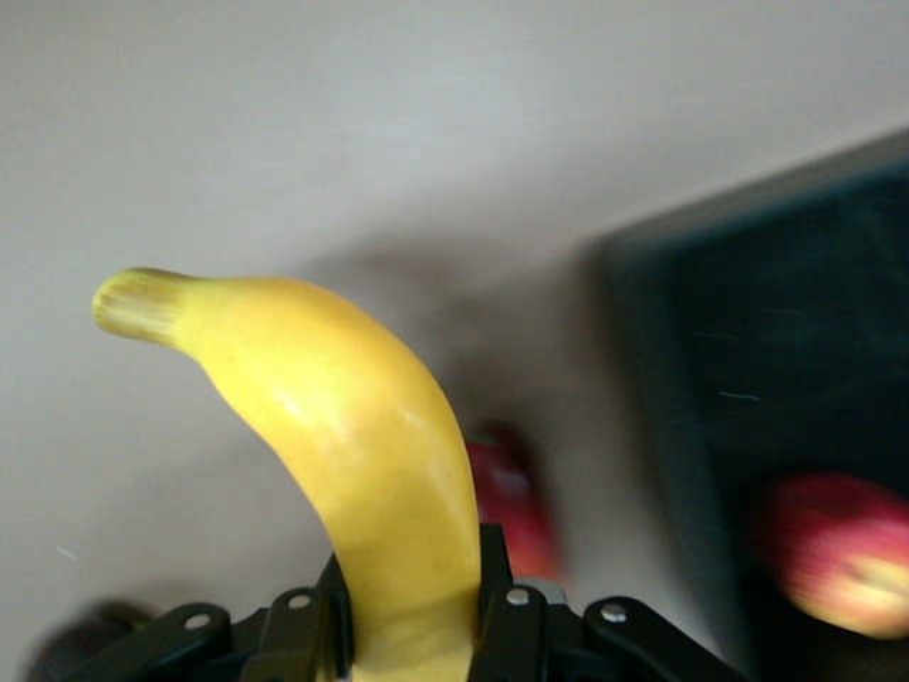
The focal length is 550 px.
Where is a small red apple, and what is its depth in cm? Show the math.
Position in the image: (828, 529)
Endpoints: (829, 472), (829, 623)
Apparent size = 623 - 472 = 151 px
True size ≈ 7.7 cm
Depth = focal length * true size / apparent size = 550 * 7.7 / 151 = 28.0 cm
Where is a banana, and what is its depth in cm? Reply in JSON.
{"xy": [323, 382], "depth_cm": 11.7}
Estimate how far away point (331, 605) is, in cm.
12.1
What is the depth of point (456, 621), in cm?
12.8
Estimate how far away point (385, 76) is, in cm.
25.0
